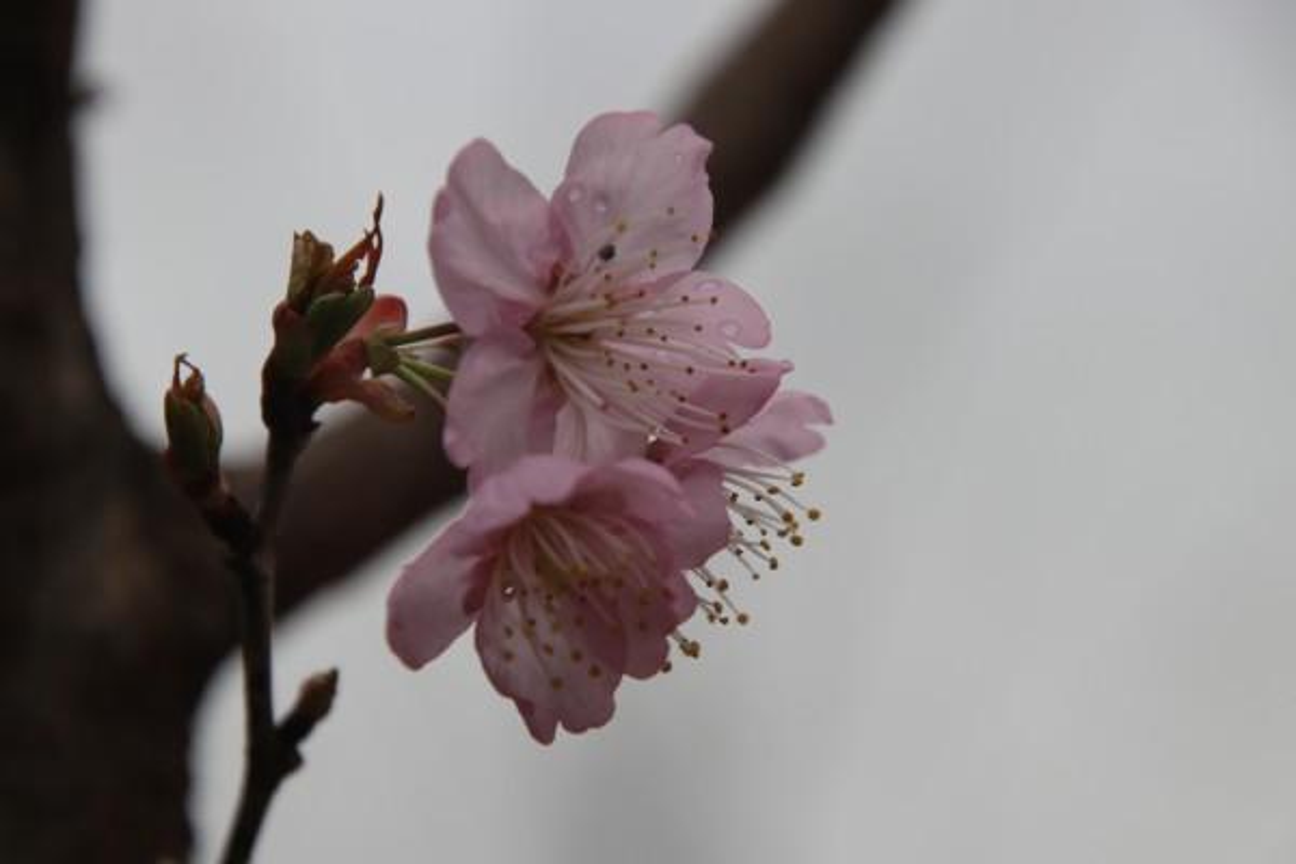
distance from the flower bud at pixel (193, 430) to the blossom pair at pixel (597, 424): 1.3 in.
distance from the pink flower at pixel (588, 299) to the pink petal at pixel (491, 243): 0.6 in.
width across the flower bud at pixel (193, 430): 0.2 in.
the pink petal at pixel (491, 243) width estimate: 0.4 in.
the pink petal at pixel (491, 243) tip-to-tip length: 0.6 in.
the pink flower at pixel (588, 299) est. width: 1.2 in.
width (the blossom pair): 1.3 in.
